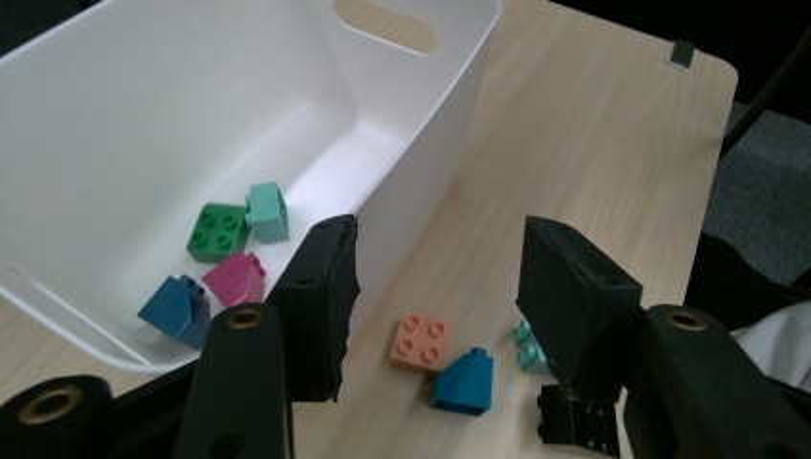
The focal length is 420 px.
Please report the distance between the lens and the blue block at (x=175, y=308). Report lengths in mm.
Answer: 241mm
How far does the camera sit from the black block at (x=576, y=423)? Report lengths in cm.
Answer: 22.3cm
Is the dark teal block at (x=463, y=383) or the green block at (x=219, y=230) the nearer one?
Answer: the dark teal block
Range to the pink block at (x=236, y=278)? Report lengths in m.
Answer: 0.254m
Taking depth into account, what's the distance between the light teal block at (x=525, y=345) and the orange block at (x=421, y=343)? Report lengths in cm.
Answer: 6.5cm
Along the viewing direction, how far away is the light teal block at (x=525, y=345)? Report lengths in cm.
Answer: 25.9cm
